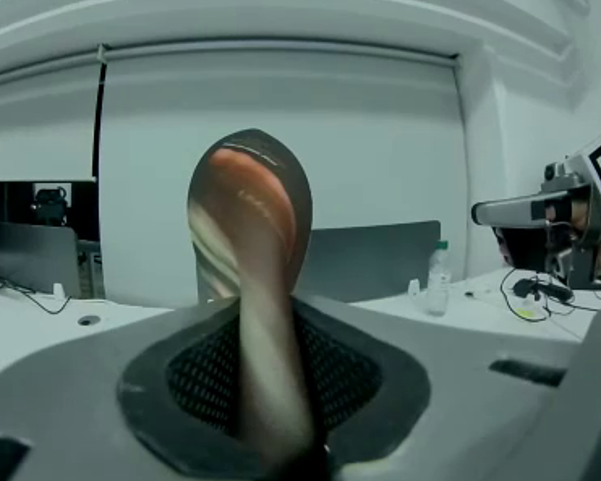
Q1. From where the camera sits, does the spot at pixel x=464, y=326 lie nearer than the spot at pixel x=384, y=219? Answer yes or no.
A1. yes

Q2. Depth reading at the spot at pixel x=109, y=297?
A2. Around 925 mm.

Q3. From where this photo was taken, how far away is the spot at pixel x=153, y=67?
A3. That's 741 mm.

